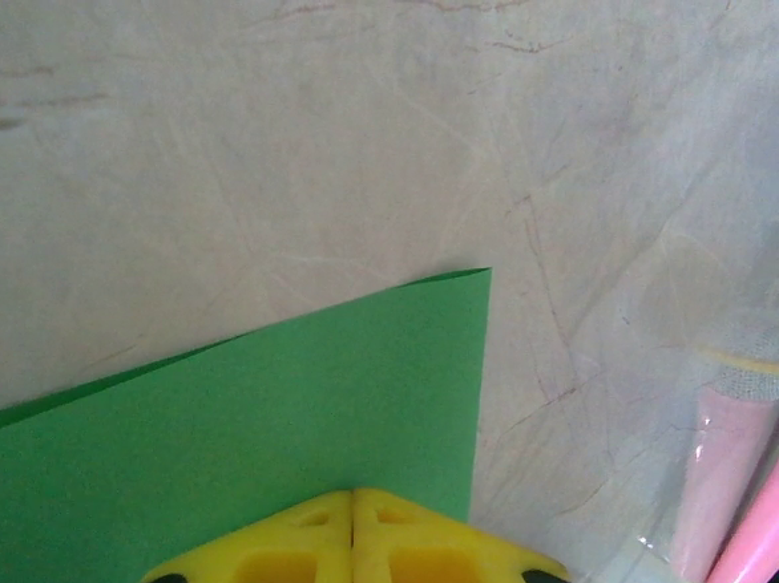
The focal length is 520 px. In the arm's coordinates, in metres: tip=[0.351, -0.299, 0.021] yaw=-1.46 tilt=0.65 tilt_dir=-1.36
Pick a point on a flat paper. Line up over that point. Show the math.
Flat paper: at (235, 425)
Going straight down, the gripper lands at: (347, 514)
Error right in the image ≈ -0.019 m
Error up in the image ≈ 0.027 m
Image right, in the arm's axes = (cos(yaw), sin(yaw)) = (cos(-1.46), sin(-1.46)) = (0.111, -0.994)
Image up, in the arm's axes = (-sin(yaw), cos(yaw)) = (0.994, 0.111)
Move = error right × image right + error up × image up = -0.019 × (0.111, -0.994) + 0.027 × (0.994, 0.111) = (0.025, 0.022) m
New position = tip + move = (0.351, -0.299) + (0.025, 0.022) = (0.376, -0.277) m
Distance to move = √(0.025² + 0.022²) = 0.033 m
Lined up before the move (within 0.02 m)? 0.033 ≥ 0.02, so no
